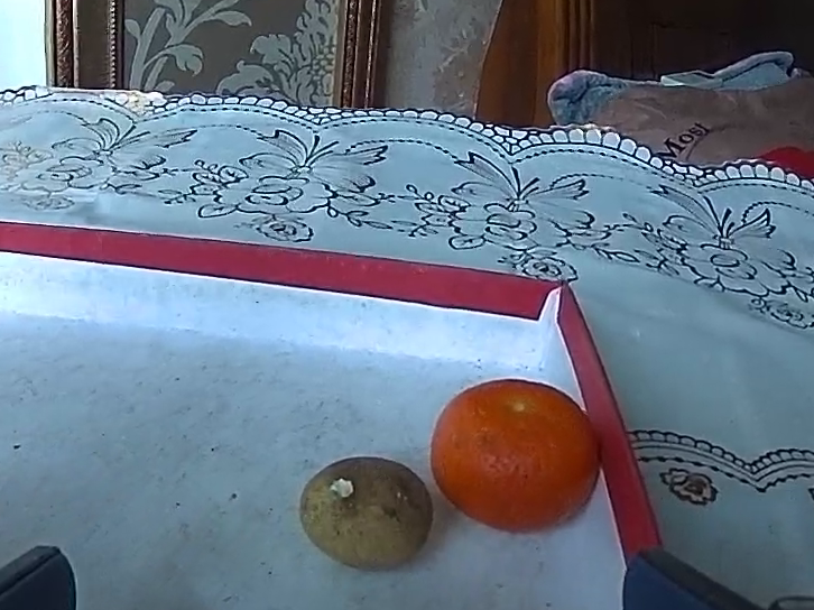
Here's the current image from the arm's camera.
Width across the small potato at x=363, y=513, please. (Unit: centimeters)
roughly 3.1 centimeters
